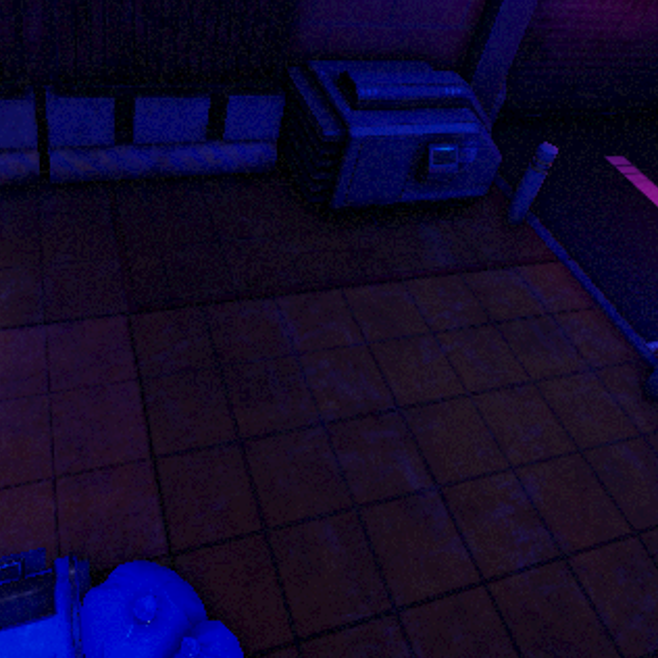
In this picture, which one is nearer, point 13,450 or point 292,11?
point 13,450

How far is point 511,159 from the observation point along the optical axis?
9.36 m

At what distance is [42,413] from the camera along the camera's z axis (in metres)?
5.15

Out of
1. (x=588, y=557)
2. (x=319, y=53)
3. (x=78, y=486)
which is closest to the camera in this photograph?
(x=78, y=486)

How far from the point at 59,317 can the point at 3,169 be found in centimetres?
191

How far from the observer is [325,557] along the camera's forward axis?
5.01 meters

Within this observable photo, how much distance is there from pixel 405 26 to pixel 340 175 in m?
2.28

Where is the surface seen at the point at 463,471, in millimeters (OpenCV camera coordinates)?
(1044, 1060, 5694)

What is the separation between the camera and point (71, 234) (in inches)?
250

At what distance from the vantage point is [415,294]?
6.87 m

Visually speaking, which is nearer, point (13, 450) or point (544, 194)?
point (13, 450)

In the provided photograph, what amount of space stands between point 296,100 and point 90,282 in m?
2.89

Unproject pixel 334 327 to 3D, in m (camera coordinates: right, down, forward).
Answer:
(0.03, -0.06, 6.34)

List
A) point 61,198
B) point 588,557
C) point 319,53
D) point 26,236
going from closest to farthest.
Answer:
point 588,557 → point 26,236 → point 61,198 → point 319,53

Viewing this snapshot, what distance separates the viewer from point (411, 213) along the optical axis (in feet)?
25.4

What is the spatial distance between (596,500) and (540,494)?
1.55 ft

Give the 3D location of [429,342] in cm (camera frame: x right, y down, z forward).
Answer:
(93, 7, 650)

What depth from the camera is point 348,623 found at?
478 centimetres

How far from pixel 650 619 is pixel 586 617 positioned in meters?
0.49

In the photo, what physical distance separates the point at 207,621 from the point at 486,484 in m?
2.49

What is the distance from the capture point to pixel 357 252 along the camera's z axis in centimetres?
708

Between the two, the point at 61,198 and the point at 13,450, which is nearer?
the point at 13,450

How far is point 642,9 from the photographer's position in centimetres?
934
